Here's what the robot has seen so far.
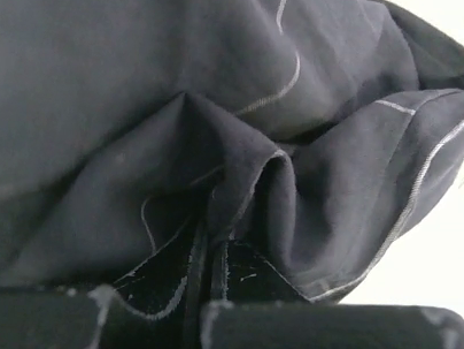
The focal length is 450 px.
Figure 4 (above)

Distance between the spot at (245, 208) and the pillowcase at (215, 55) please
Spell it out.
five centimetres

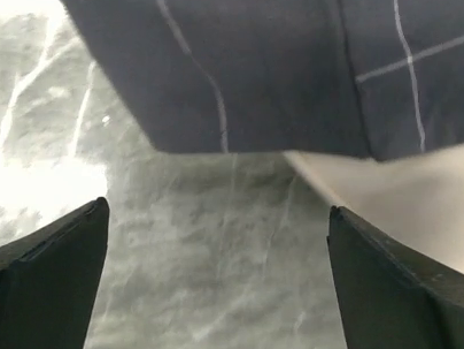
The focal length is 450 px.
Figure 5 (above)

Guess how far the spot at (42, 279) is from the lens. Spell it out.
ten centimetres

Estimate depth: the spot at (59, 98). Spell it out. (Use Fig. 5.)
twenty centimetres

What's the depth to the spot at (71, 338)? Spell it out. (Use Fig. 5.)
twelve centimetres

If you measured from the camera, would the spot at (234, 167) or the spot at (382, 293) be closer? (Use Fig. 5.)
the spot at (382, 293)

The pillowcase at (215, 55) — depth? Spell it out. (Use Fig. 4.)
fourteen centimetres

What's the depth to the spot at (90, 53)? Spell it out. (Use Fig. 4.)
thirteen centimetres

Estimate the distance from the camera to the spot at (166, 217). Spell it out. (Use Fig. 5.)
twenty-two centimetres

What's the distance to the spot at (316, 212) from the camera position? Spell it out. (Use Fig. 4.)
fourteen centimetres

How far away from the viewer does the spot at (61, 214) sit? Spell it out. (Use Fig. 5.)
twenty-one centimetres

